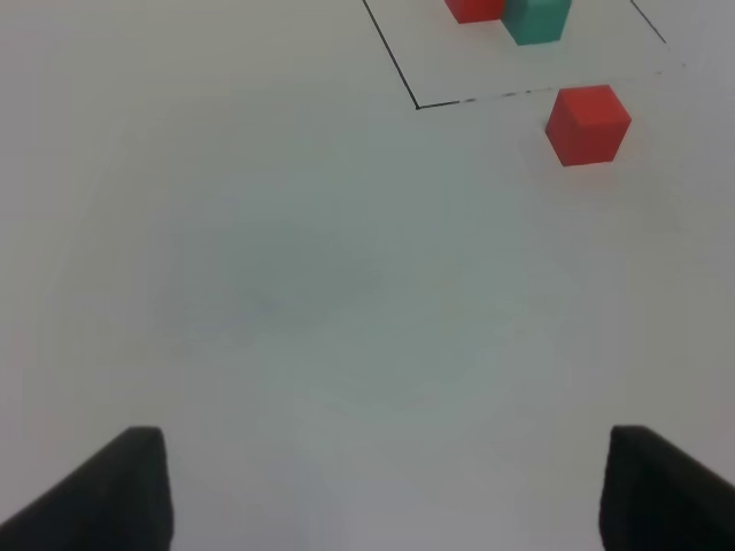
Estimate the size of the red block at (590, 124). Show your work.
Actual span ≈ 6.0 cm
Edges: (545, 129), (630, 121)
Span in the image = √((630 − 545)² + (129 − 121)²) = 85 px
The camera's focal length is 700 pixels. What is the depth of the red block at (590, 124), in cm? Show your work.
Distance = focal length × actual span ÷ span in the image = 700 × 6.0 ÷ 85 = 49.4 cm
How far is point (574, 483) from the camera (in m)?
0.37
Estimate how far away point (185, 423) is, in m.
0.38
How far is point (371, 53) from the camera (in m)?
0.58
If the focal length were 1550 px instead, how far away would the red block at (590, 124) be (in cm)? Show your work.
Distance = focal length × actual span ÷ span in the image = 1550 × 6.0 ÷ 85 = 109.4 cm
